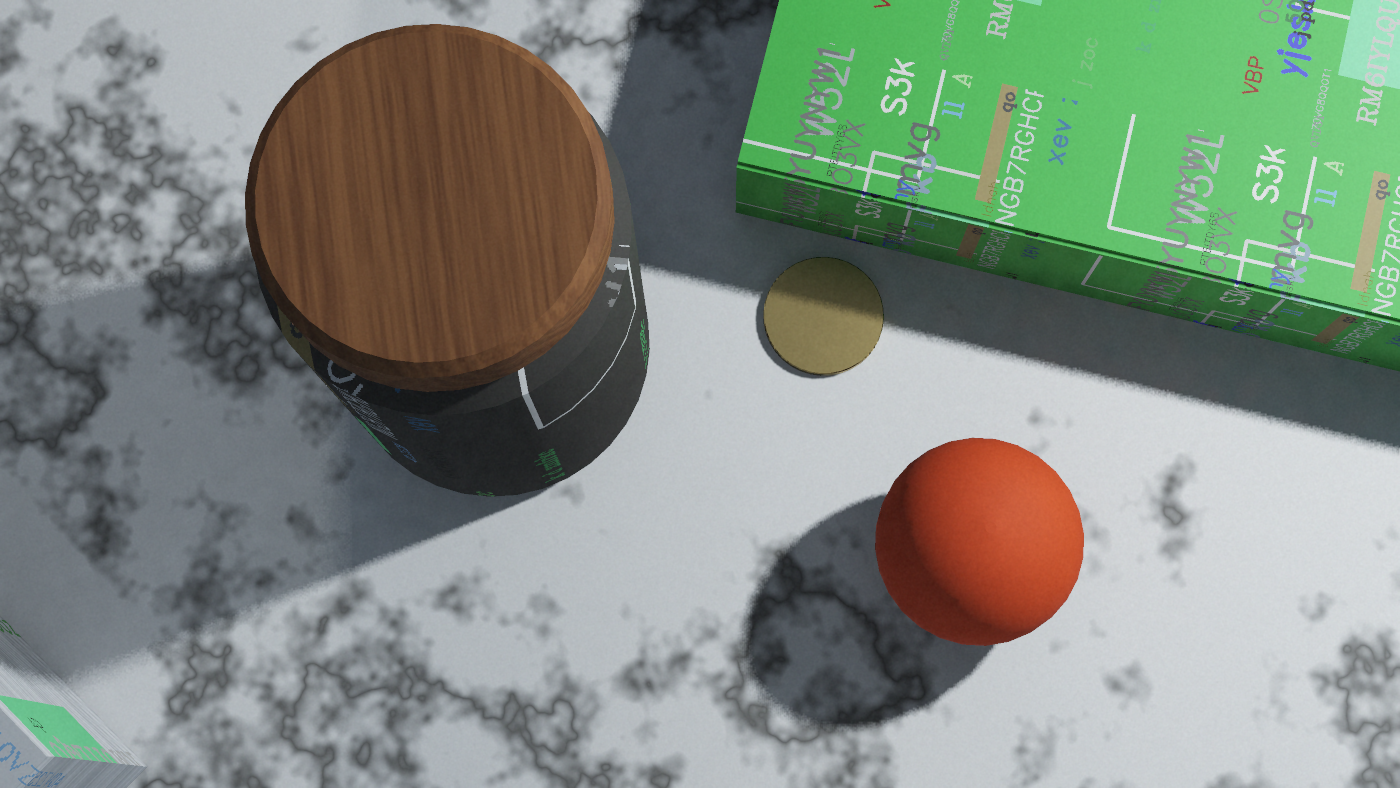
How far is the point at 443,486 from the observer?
17.68 inches

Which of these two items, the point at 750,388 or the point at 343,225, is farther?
the point at 750,388

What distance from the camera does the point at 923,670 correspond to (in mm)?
449

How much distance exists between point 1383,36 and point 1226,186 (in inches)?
1.72

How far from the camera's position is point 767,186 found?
0.443 m

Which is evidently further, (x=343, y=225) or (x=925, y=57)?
(x=925, y=57)

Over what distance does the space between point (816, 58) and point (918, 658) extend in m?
0.120

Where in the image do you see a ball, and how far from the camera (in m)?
[979,541], 0.414 m

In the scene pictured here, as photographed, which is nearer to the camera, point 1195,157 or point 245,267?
point 1195,157

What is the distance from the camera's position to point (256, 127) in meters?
0.472

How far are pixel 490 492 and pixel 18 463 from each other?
98mm

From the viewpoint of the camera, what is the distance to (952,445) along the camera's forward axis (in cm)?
43.0

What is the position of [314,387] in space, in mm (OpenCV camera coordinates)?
(-79, -1, 462)

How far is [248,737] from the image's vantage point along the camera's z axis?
44.8cm

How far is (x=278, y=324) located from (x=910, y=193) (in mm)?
131

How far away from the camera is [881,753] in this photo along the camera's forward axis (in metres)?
0.446

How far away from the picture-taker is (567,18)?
1.562 ft

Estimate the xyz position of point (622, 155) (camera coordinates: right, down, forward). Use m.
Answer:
(-0.016, -0.050, 0.470)
